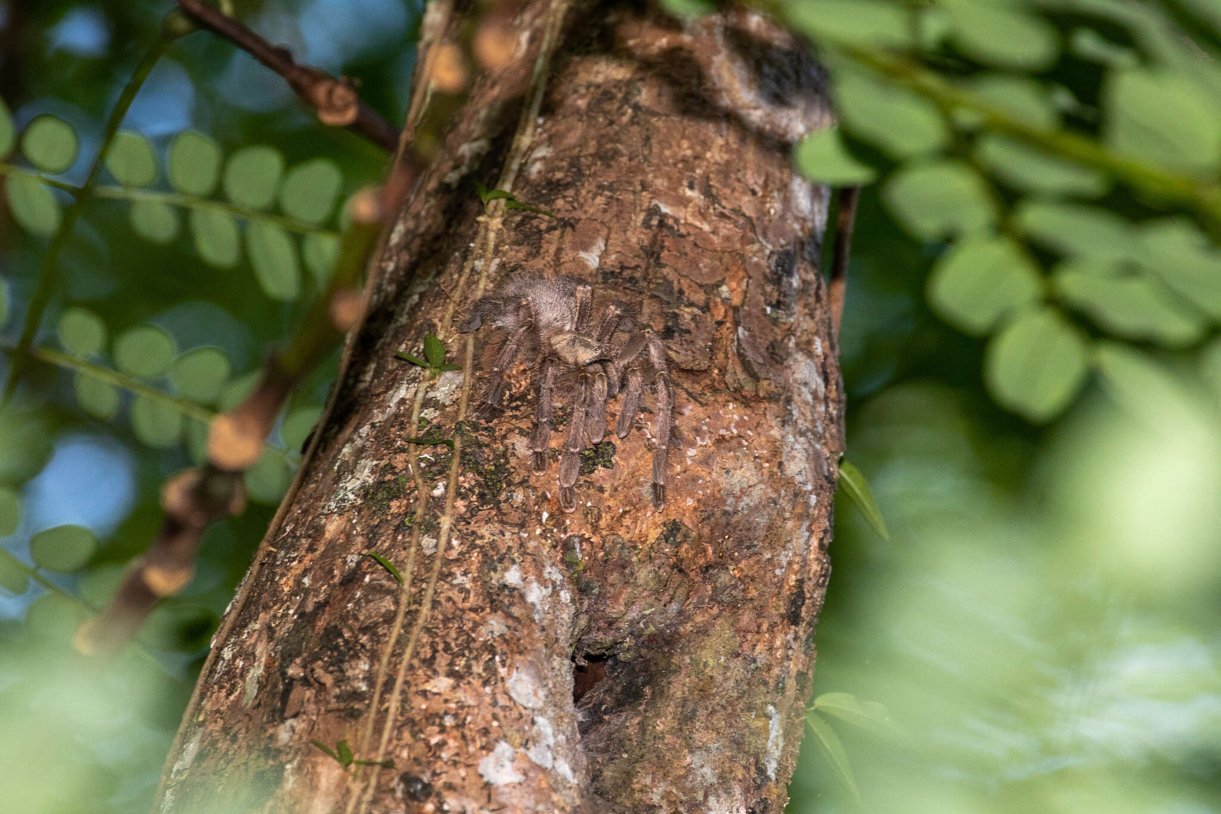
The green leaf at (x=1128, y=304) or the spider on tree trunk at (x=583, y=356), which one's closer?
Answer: The green leaf
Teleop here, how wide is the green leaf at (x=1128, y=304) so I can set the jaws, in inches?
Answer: 0.8 inches
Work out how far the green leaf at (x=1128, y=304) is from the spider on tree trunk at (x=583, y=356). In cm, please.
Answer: 22.4 centimeters
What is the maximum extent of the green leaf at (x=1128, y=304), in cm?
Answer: 4.9 centimeters
